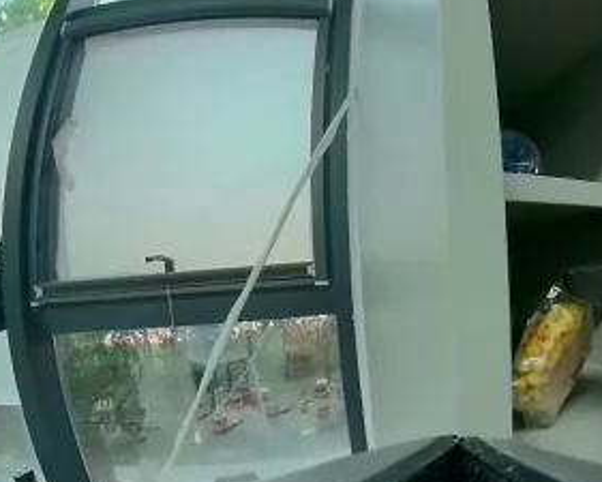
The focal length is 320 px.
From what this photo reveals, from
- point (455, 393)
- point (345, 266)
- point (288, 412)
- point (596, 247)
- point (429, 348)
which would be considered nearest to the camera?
point (455, 393)

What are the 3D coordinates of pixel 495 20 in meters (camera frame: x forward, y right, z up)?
(0.282, 0.185, 0.257)

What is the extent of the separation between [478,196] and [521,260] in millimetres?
469

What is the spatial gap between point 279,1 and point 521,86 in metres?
0.80

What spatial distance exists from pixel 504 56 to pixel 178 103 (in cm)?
84.9

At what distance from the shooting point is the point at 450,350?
0.13 metres

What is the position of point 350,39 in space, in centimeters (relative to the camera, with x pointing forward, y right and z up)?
(85.8, 9.4, 56.0)

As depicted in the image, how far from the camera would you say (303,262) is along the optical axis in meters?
0.84

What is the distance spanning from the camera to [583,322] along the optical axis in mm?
166

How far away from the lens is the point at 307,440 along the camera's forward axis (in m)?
1.09

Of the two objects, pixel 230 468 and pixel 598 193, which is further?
pixel 230 468

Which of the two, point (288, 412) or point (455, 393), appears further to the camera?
point (288, 412)

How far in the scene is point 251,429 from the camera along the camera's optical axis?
1.13 meters

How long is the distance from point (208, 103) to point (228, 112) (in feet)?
0.21

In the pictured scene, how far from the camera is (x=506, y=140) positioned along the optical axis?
251 millimetres

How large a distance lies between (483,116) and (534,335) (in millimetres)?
163

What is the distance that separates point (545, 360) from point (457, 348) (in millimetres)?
113

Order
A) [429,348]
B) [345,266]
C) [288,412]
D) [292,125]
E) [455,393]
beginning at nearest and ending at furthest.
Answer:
[455,393] → [429,348] → [345,266] → [292,125] → [288,412]

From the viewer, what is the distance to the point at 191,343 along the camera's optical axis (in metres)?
0.90

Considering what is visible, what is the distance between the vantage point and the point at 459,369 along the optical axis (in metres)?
0.12

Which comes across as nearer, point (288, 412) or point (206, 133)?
point (206, 133)

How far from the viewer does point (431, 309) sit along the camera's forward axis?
15.3 cm

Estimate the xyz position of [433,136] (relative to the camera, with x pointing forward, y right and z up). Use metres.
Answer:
(0.147, 0.060, 0.053)
